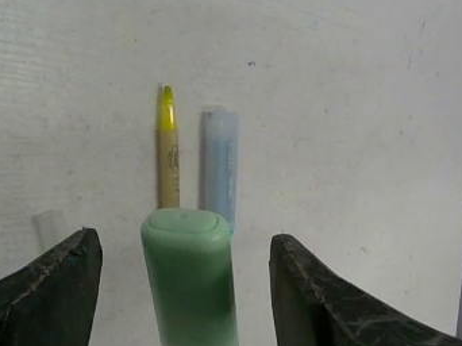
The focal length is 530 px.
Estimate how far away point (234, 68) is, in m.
0.358
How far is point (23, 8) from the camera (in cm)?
25.8
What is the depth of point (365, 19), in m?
0.454
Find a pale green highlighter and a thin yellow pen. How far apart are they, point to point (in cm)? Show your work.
Pale green highlighter: pixel (187, 243), depth ≈ 13.5 cm
Thin yellow pen: pixel (168, 133), depth ≈ 31.8 cm
Gap across the image ≈ 4.9 cm
Depth gap = 31.8 − 13.5 = 18.3 cm
Distance = √(gap across the image² + depth gap²) = √(4.9² + 18.3²) = 18.9 cm
